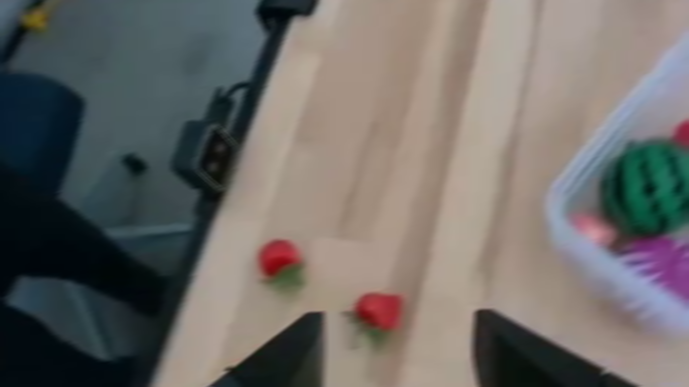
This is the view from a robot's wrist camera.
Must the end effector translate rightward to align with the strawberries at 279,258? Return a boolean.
False
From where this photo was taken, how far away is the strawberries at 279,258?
From where the picture was taken, the strawberries at 279,258 are about 358 millimetres away.
